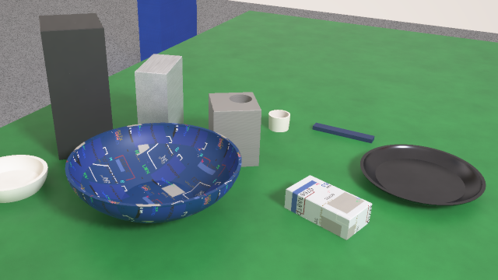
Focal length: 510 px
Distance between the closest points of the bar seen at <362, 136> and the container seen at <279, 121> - 36 millimeters
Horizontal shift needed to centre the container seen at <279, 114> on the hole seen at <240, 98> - 103 millimeters
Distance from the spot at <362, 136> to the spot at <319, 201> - 228 millimeters
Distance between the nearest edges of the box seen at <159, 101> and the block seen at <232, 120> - 48 millimeters
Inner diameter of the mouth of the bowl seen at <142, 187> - 182 millimeters
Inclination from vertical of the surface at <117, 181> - 57°
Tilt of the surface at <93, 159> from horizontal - 53°
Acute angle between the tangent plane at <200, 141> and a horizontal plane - 61°
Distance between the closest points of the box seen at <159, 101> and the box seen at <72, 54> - 33 millimeters
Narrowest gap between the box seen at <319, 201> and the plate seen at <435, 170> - 49 millimeters
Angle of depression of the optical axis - 26°
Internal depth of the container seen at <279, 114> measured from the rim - 17 millimeters
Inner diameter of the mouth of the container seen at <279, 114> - 28 millimeters
